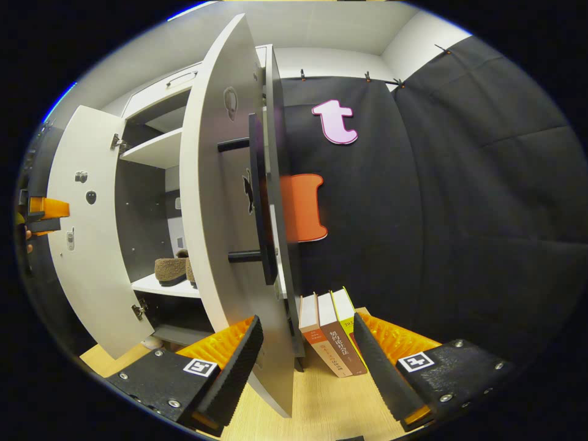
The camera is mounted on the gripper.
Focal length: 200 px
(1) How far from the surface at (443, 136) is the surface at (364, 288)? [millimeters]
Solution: 898
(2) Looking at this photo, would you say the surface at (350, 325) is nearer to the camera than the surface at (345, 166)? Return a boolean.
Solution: True
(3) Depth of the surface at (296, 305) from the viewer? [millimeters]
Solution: 367
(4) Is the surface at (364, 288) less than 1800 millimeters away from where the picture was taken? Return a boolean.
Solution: True
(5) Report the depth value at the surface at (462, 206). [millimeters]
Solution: 585
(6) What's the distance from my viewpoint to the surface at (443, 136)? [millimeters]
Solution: 607
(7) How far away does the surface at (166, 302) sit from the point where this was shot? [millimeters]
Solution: 577
